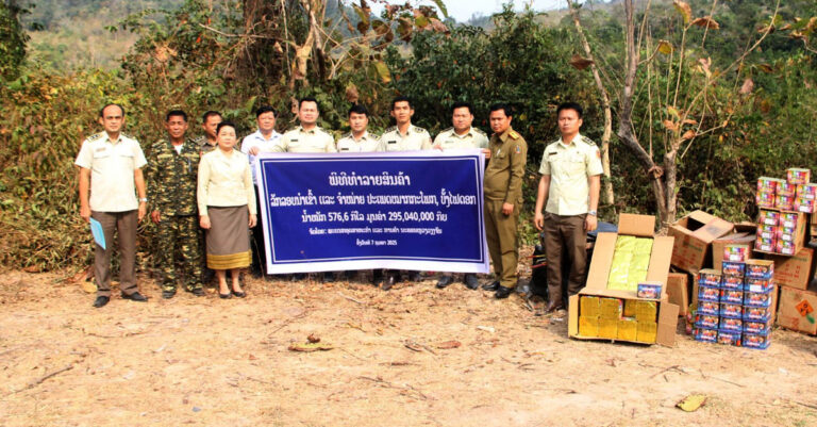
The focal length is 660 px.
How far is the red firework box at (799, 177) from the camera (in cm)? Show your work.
Edge pixels: (786, 176), (810, 176)
True span ≈ 18.2 cm
Span in pixels = 810 − 786 = 24 px
Depth = focal length × true span / span in pixels = 660 × 18.2 / 24 = 500.5 cm
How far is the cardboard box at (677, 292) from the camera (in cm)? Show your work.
Edge pixels: (680, 272), (680, 316)
True span ≈ 34.8 cm
Span in pixels = 316 − 272 = 44 px
Depth = focal length × true span / span in pixels = 660 × 34.8 / 44 = 522.0 cm
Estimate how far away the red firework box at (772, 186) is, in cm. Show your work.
Edge pixels: (758, 178), (785, 182)
True span ≈ 20.5 cm
Span in pixels = √((785 − 758)² + (182 − 178)²) = 27 px
Depth = focal length × true span / span in pixels = 660 × 20.5 / 27 = 501.1 cm
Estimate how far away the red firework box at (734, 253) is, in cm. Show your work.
Edge pixels: (723, 253), (749, 253)
True span ≈ 18.4 cm
Span in pixels = 749 − 723 = 26 px
Depth = focal length × true span / span in pixels = 660 × 18.4 / 26 = 467.1 cm
